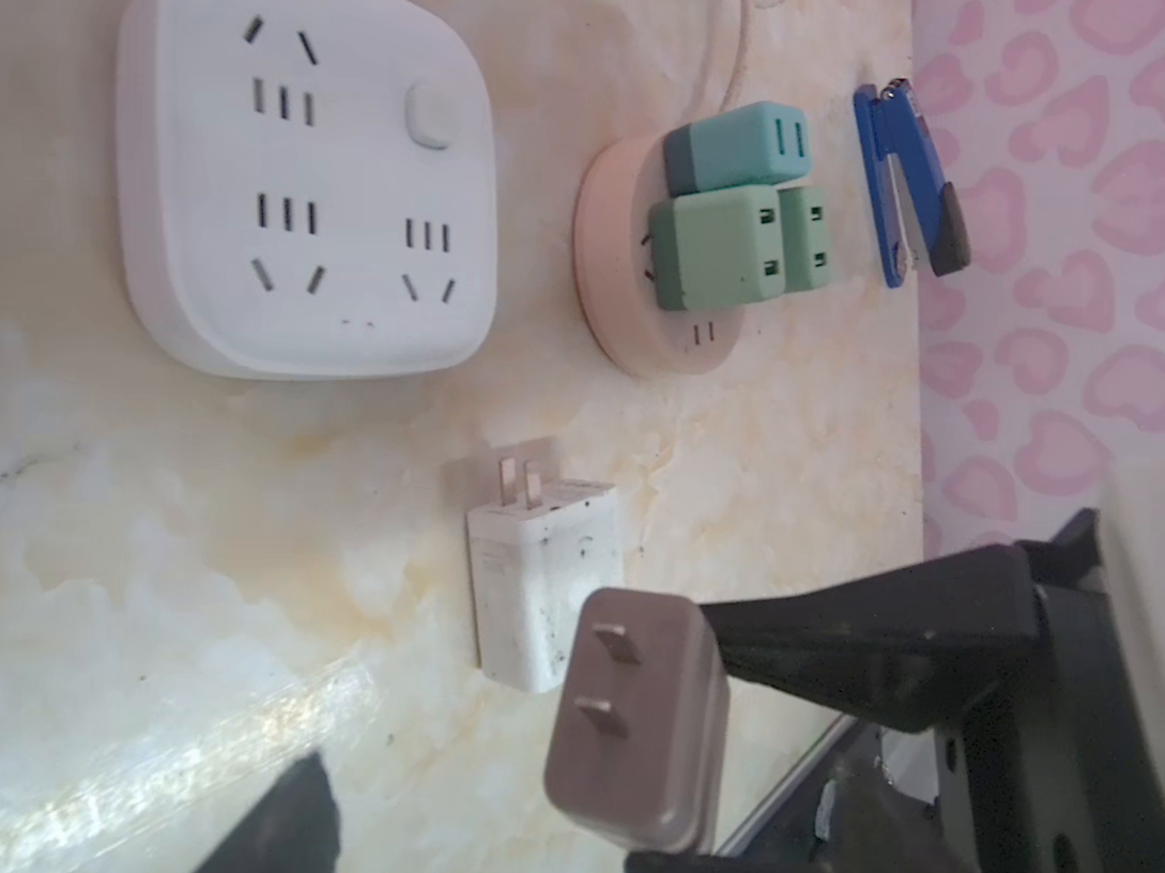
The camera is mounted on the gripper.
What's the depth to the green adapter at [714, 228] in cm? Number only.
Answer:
26.9
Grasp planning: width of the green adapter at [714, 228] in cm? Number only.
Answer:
5.0
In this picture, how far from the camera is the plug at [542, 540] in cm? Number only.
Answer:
23.8
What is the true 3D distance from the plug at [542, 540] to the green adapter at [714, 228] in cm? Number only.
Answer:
12.5
